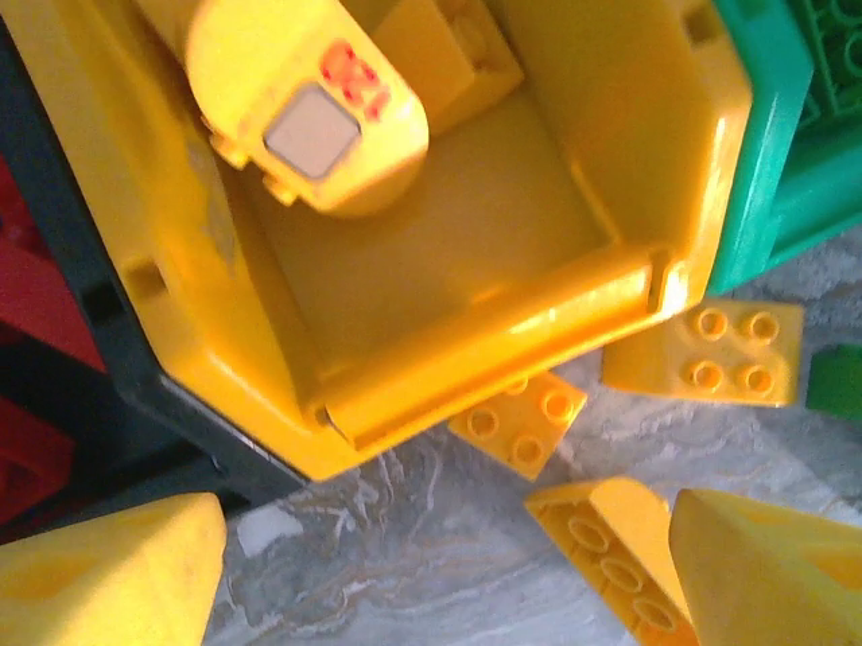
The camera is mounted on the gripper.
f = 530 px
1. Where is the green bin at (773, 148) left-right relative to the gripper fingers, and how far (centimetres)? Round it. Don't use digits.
right seven centimetres
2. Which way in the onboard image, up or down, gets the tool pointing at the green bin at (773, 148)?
up
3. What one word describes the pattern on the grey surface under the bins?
Marbled
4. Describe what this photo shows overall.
A yellow plastic bin with a couple of yellow objects inside sits on a grey, marbled surface, between a black bin holding red things and a green bin. Several yellow toy bricks and part of a green object lie on the surface nearby. Two yellow gripper fingers reach in from the bottom corners.
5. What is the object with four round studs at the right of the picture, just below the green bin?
It is a yellow toy building brick.
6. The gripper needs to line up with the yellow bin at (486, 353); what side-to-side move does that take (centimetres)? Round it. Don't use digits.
right one centimetre
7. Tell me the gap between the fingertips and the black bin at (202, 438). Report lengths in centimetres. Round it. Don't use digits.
six centimetres
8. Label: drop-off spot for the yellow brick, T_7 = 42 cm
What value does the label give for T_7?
The label gives T_7 as 42 cm.
